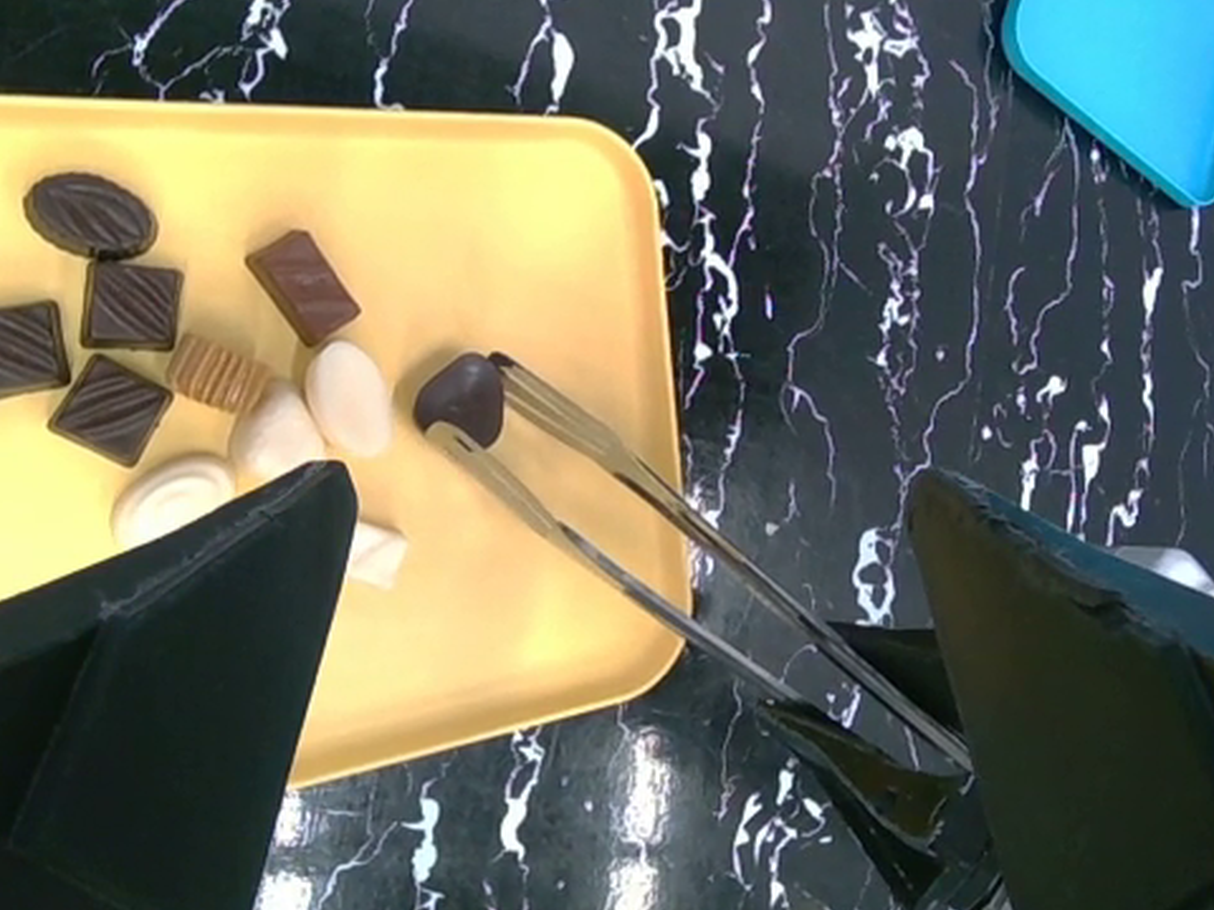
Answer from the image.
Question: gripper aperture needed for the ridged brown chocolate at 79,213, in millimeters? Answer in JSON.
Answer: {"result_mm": 24}

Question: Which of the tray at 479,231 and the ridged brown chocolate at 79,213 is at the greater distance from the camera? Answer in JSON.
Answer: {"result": "tray"}

